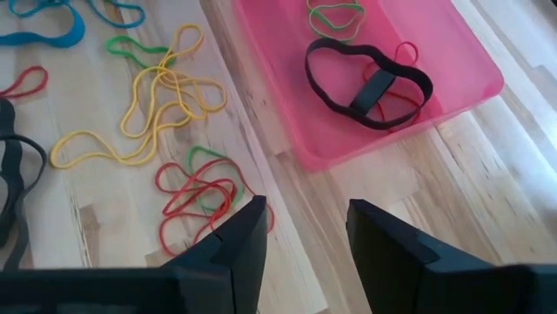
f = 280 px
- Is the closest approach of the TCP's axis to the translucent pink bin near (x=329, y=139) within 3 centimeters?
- No
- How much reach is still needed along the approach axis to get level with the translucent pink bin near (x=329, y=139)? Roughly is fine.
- Approx. 18 centimeters.
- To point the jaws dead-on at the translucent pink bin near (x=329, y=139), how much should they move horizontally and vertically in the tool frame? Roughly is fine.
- Right 3 centimeters; down 3 centimeters.
